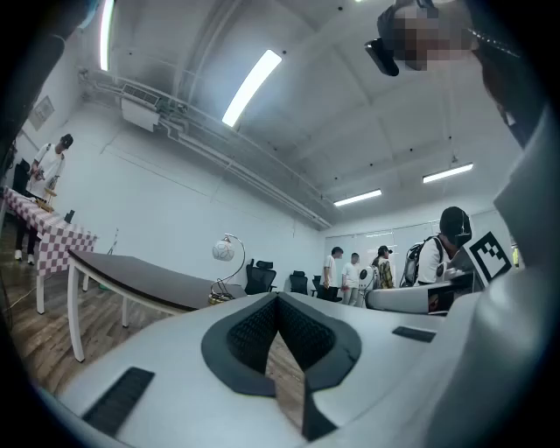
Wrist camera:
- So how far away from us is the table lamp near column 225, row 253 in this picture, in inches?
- 25.7 inches
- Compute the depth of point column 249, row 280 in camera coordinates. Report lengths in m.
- 2.290 meters
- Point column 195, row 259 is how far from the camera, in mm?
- 2045 millimeters
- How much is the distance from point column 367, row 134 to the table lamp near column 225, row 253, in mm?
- 3176 millimeters
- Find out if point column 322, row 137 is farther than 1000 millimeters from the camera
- Yes
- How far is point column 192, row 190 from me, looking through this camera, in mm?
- 2163 millimeters
